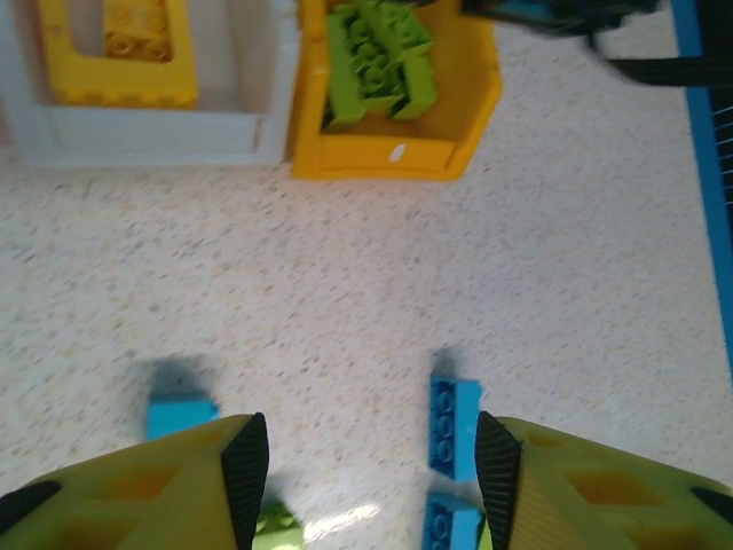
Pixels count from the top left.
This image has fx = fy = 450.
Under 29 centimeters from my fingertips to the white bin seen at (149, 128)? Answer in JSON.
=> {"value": true}
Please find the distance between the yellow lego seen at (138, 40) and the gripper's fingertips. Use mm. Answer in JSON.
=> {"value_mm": 237}
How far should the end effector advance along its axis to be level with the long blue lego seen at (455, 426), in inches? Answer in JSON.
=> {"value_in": 5.7}
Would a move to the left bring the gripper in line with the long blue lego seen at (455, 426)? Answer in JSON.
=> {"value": false}
